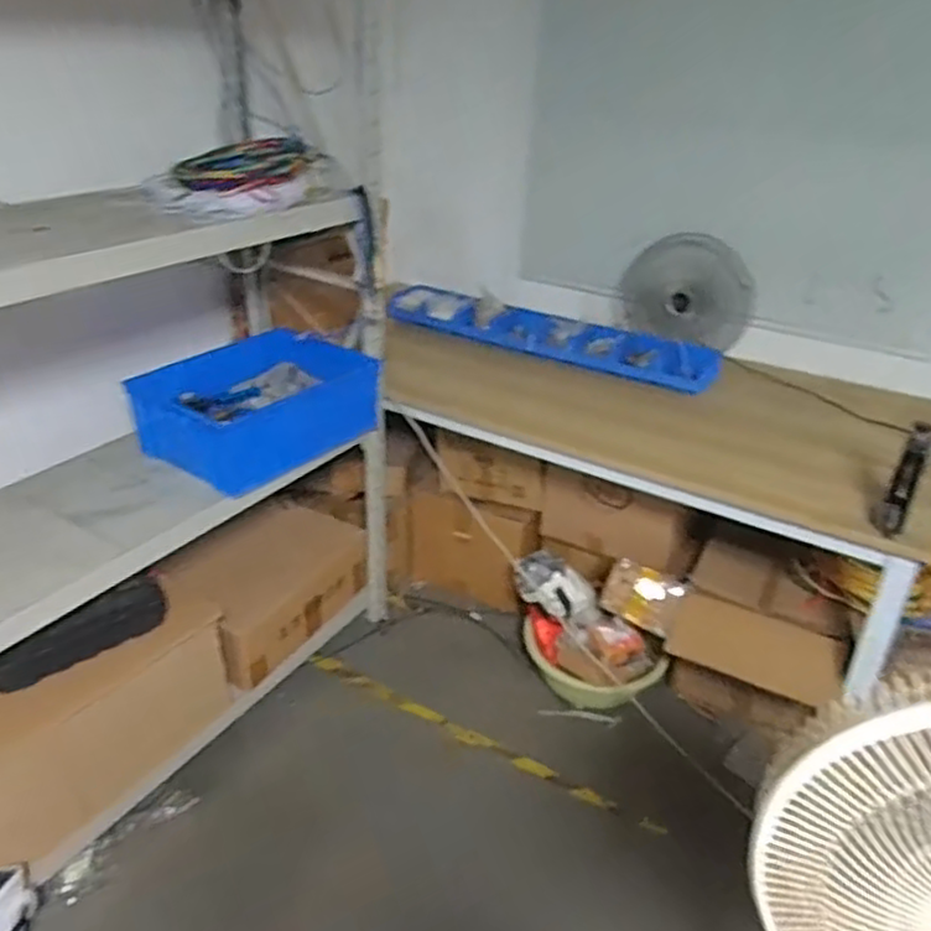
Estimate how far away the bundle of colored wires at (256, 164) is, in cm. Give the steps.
Edges: (174, 182), (313, 149)
Physical size ≈ 28.8 cm
Apparent size = √((313 - 174)² + (182 - 149)²) = 143 px
Focal length ≈ 770 px
Distance = focal length × physical size / apparent size = 770 × 28.8 / 143 = 155.1 cm
